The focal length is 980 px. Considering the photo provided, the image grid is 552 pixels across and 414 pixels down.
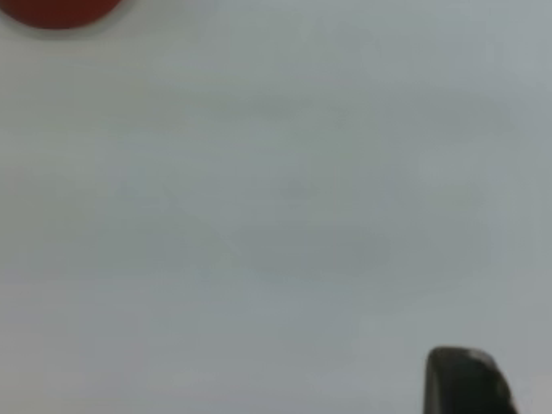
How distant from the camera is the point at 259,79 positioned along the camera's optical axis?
55.5cm

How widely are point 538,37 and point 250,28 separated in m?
0.169

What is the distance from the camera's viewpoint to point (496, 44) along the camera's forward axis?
0.574m

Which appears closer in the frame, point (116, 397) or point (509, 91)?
point (116, 397)

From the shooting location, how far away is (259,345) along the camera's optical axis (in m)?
0.488

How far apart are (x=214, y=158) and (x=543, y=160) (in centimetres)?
17.9

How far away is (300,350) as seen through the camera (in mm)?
488

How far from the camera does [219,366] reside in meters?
0.483

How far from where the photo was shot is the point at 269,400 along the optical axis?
1.566 ft

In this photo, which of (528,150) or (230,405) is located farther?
(528,150)

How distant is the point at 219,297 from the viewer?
1.633 ft

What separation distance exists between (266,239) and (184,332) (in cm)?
6.5

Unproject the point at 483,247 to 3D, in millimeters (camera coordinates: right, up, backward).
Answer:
(108, -21, -518)

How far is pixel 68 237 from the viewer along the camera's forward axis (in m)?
0.506

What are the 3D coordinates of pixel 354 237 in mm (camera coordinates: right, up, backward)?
(41, -16, -516)

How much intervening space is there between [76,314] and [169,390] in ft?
0.199

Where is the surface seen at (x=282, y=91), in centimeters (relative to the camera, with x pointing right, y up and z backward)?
(0.4, 6.6, -55.2)

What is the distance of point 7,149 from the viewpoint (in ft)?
1.727

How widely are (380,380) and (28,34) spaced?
0.278 meters

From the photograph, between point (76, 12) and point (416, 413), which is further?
point (76, 12)

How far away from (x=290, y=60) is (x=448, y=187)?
0.380 feet
